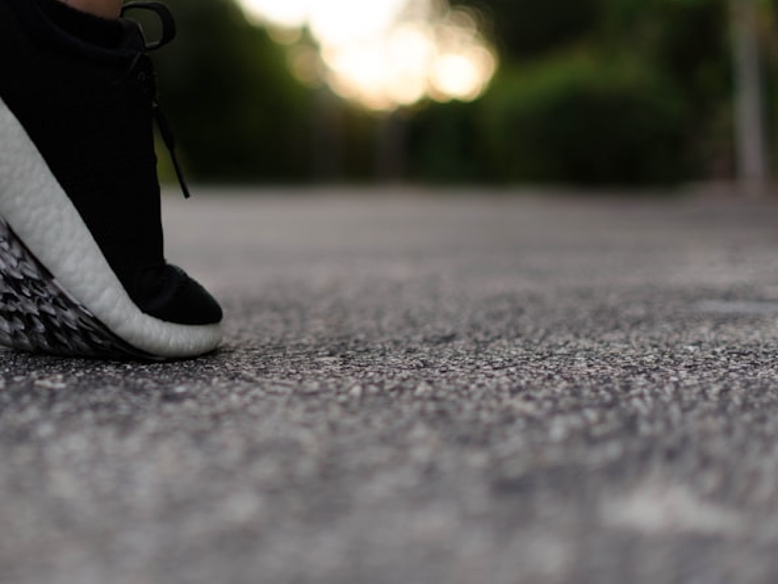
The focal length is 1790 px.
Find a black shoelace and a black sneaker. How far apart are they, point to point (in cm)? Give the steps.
Black shoelace: at (150, 79), depth: about 91.8 cm
Black sneaker: at (5, 136), depth: about 84.4 cm
Difference in the image plane: about 7.6 cm
Depth difference = 91.8 - 84.4 = 7.4 cm
Distance = sqrt(difference in the image plane^2 + depth difference^2) = sqrt(7.6^2 + 7.4^2) = 10.6 cm
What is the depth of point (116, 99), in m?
0.89
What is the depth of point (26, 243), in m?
0.84
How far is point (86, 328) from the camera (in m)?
0.87
